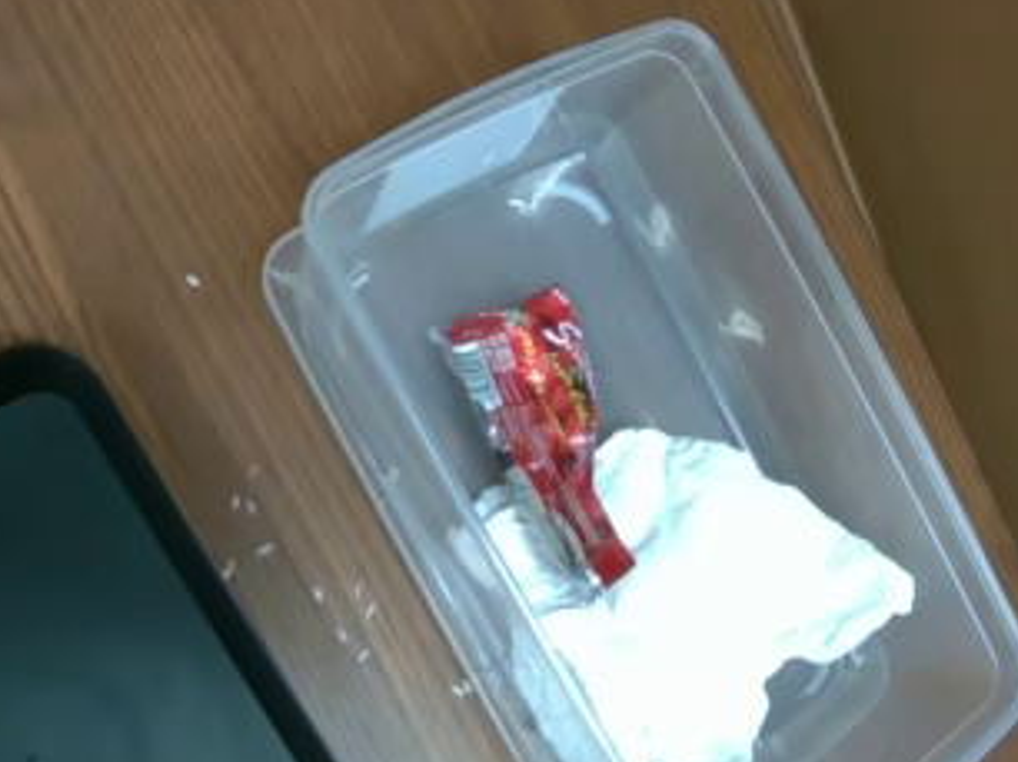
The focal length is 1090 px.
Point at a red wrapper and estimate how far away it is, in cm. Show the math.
Pixel: (517, 347)
Opposite edges: (502, 311), (611, 583)
Size in pixels = sqrt((611 - 502)^2 + (583 - 311)^2) = 293 px
True size: about 12.7 cm
Distance = focal length * true size / size in pixels = 1090 * 12.7 / 293 = 47.2 cm
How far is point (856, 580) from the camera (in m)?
0.48
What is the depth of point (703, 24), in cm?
55.1
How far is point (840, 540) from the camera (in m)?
0.48
